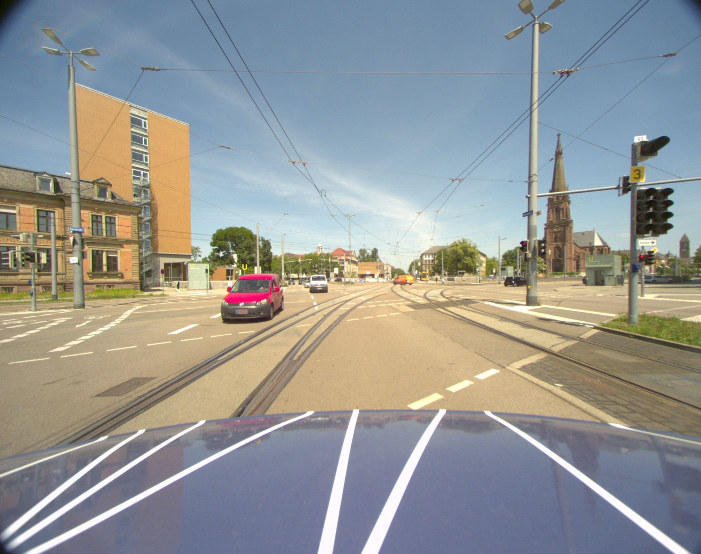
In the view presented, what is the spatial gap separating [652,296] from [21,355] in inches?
1301

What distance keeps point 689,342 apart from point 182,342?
12.3m

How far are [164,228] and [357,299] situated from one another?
58.0 m

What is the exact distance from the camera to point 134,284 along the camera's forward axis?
32.7m

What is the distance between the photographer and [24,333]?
900cm

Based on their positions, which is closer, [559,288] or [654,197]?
[654,197]

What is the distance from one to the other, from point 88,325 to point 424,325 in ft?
41.8

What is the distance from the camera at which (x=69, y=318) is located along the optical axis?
11.8 meters

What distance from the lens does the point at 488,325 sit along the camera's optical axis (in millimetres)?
8443

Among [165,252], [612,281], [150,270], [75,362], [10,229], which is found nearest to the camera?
[75,362]

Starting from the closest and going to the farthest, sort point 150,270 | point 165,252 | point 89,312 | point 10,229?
point 89,312 < point 10,229 < point 165,252 < point 150,270

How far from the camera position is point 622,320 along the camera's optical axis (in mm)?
7727

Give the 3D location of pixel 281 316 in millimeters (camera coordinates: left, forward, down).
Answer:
(3061, 11534, 1776)

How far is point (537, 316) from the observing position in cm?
975

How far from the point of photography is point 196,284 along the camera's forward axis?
3993cm

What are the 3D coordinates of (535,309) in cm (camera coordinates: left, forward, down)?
(-853, 1158, 152)

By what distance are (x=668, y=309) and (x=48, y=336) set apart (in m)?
24.7

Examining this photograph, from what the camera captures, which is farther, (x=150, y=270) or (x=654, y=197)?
(x=150, y=270)

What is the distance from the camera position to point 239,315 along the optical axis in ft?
29.6

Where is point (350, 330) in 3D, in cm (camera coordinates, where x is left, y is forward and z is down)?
(0, 818, 173)

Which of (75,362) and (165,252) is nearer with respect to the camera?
(75,362)

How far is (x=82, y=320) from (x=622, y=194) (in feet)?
81.9

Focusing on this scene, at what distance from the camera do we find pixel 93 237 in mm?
30375
